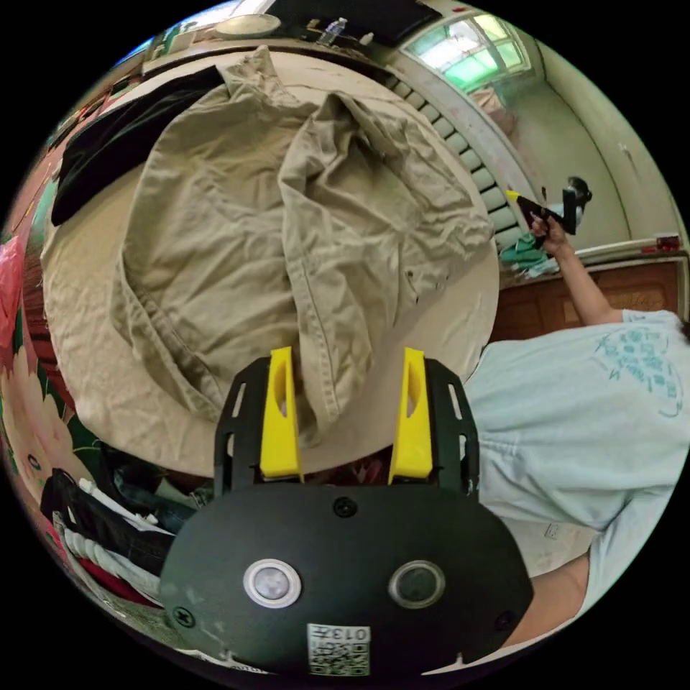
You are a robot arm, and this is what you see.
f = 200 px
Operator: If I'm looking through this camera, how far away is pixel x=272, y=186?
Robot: 21.8 cm.
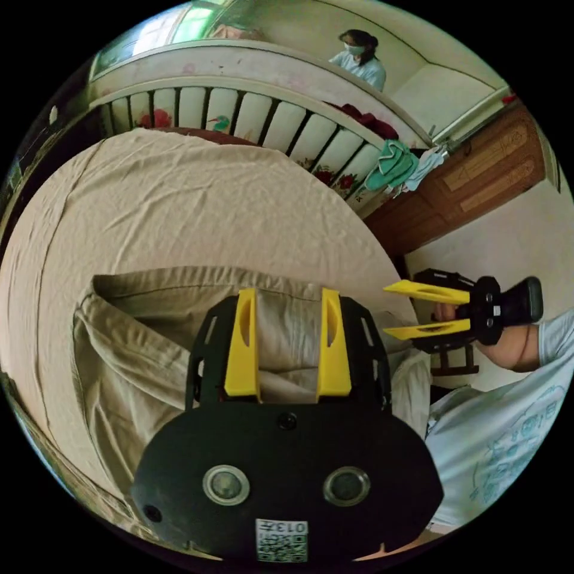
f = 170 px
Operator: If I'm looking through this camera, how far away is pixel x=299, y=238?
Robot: 25.9 cm.
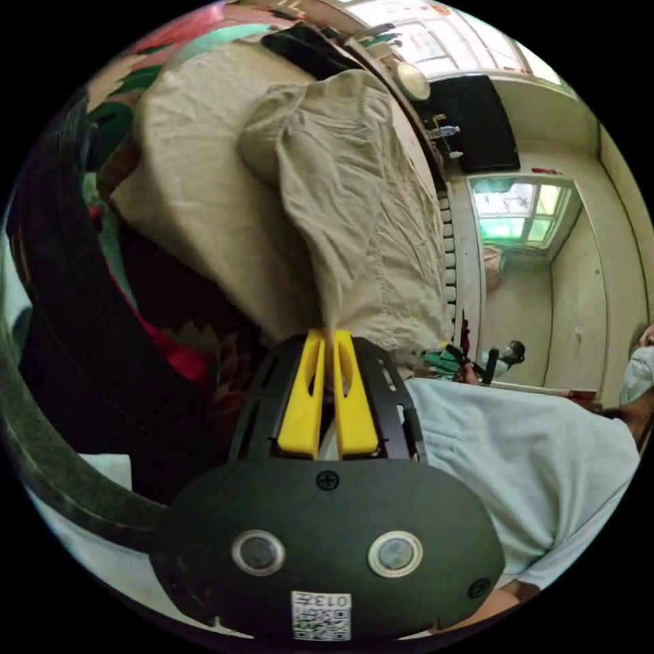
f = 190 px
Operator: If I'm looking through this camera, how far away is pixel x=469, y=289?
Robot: 132.4 cm.
